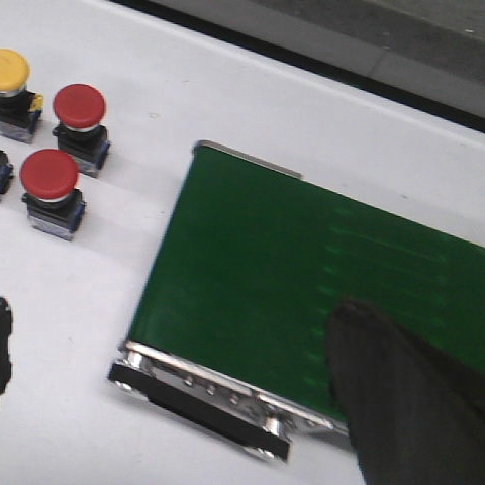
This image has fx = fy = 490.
What's the distance to the red button @ (79, 105) from the camera position? No need to be exact. -> Close to 35 centimeters.
What's the actual width across the red button @ (79, 105)? No need to be exact. -> 4 centimeters
depth from camera for the yellow cap @ (3, 70)
No need to be exact. -> Close to 36 centimeters.
